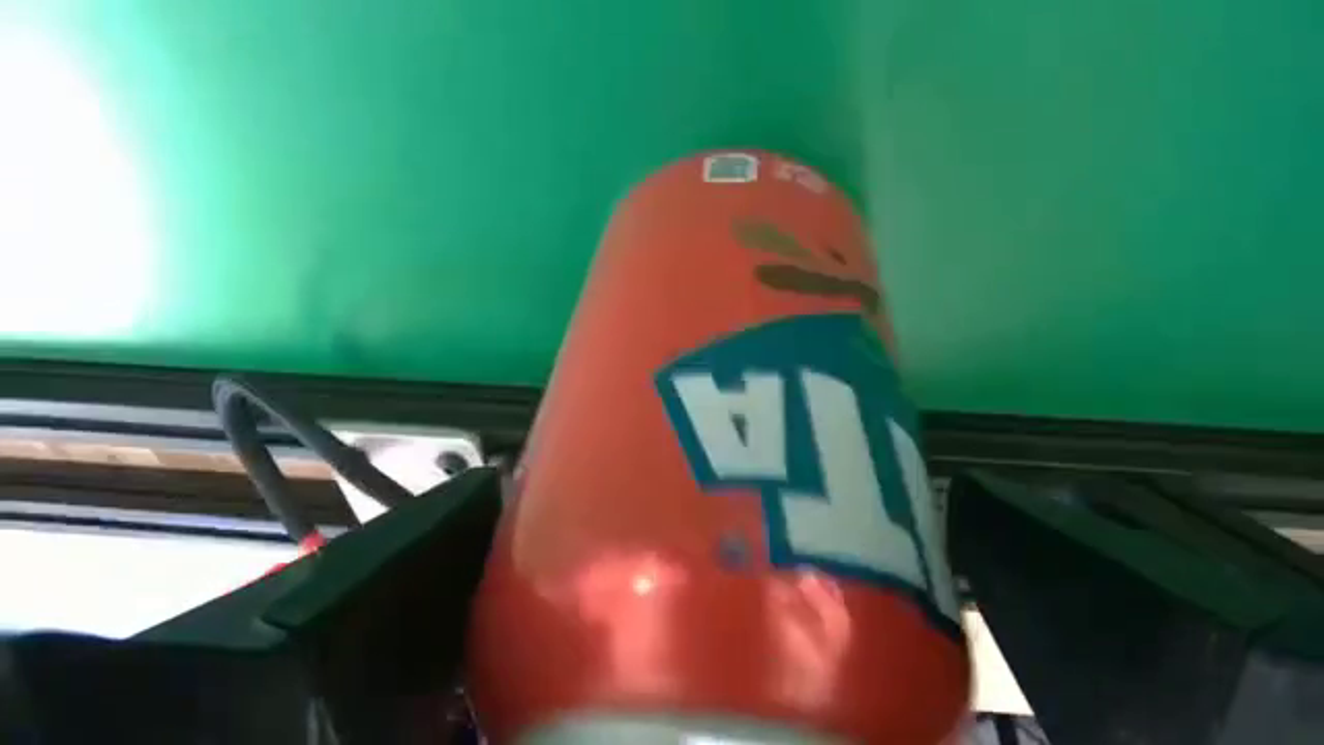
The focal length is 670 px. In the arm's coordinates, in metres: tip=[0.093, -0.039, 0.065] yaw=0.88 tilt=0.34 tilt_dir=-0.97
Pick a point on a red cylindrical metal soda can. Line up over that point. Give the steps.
Red cylindrical metal soda can: pixel (714, 603)
Spot straight below the gripper: (738, 270)
Gap right in the image ≈ -0.002 m
Gap up in the image ≈ 0.029 m, after correcting for the viewing angle (in raw pixels, the point is below the landing spot)
Image right, in the arm's axes = (cos(yaw), sin(yaw)) = (cos(0.88), sin(0.88)) = (0.637, 0.771)
Image up, in the arm's axes = (-sin(yaw), cos(yaw)) = (-0.771, 0.637)
Move = gap right × image right + gap up × image up = -0.002 × (0.637, 0.771) + 0.029 × (-0.771, 0.637) = (-0.024, 0.017) m
New position = tip + move = (0.093, -0.039) + (-0.024, 0.017) = (0.069, -0.022) m
Length of the move = √((-0.024)² + 0.017²) = 0.029 m
Lined up before the move (within 0.02 m)? 0.029 ≥ 0.02, so no
